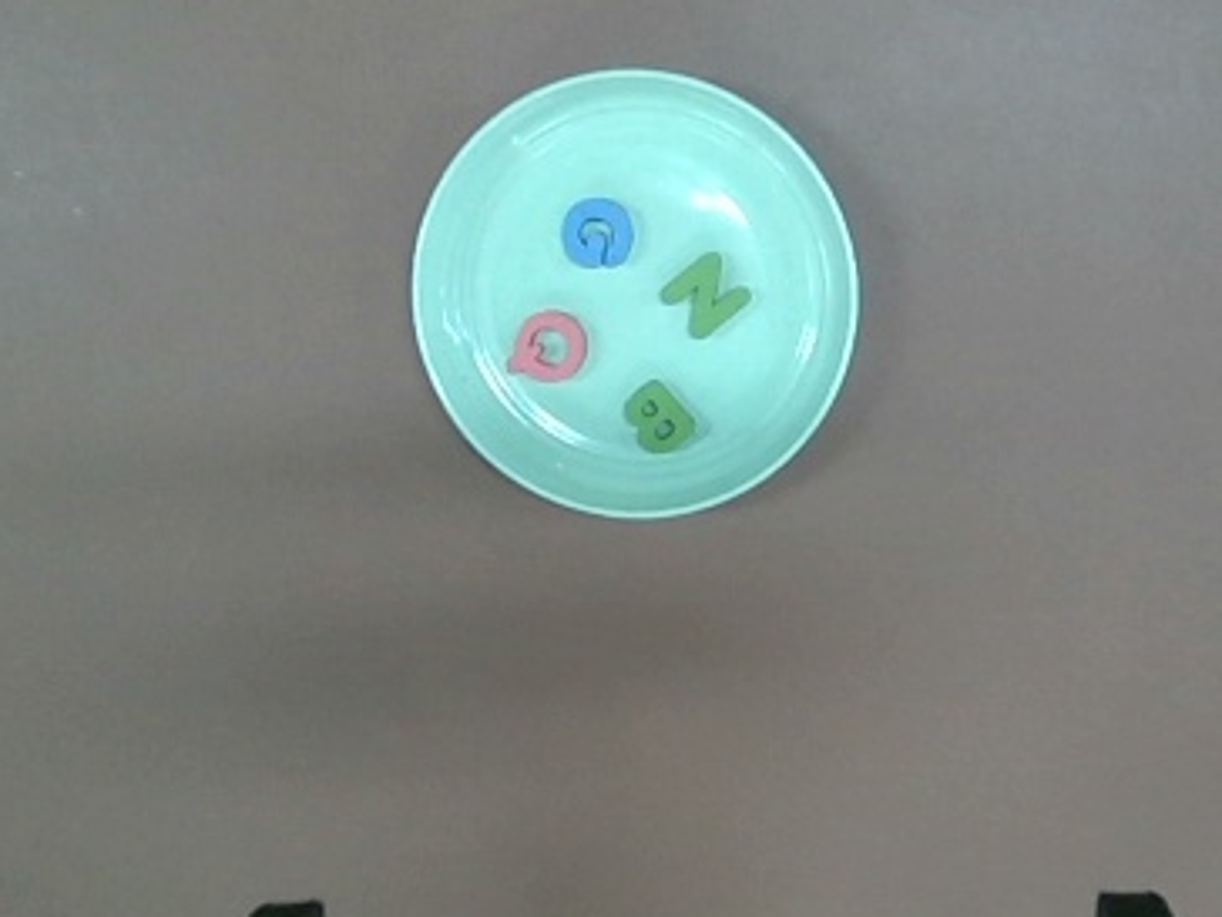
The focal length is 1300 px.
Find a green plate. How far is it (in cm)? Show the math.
Position in the image: (481, 223)
Endpoints: (634, 72), (634, 518)
Size in the image = 518 - 72 = 446 px
True size ≈ 19.8 cm
Depth = focal length × true size / size in the image = 1300 × 19.8 / 446 = 57.7 cm
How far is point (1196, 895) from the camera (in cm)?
64.8
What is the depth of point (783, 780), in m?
0.641
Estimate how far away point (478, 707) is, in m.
0.637
